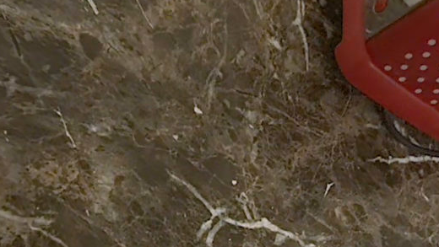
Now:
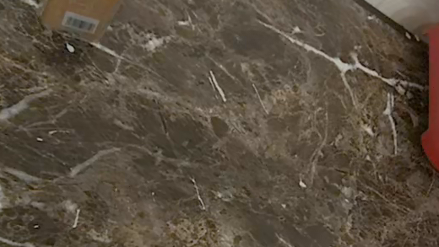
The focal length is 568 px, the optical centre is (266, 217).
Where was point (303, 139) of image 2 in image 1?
[197, 57]
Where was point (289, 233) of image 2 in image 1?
[183, 168]
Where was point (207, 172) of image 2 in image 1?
[76, 102]
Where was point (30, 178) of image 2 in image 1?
out of view
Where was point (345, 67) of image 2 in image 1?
out of view
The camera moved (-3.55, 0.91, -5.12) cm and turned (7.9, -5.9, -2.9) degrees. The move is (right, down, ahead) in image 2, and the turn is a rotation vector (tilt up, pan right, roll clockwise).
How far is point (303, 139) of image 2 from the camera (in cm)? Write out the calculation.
In image 1: (197, 57)
Lens distortion: small, but non-square pixels can throw off triangulation
Depth ≈ 50.1 cm
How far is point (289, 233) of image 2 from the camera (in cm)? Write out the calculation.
In image 1: (183, 168)
Lens distortion: small
With the camera's turn undone = (183, 168) rotated by (-7.9, 5.9, 2.9) degrees = (243, 244)
Shift in x = 243 - 289 = -46 px
Pixels from centre = 243 - 266 = -23 px
Depth = (focal length × move right - pixels from centre × move ahead) / shift = (568 × (-3.55) - (-23) × (-5.12)) / (-46) = (-2016.4 - 117.76) / (-46) = -2134.16 / (-46) = 46.4 cm
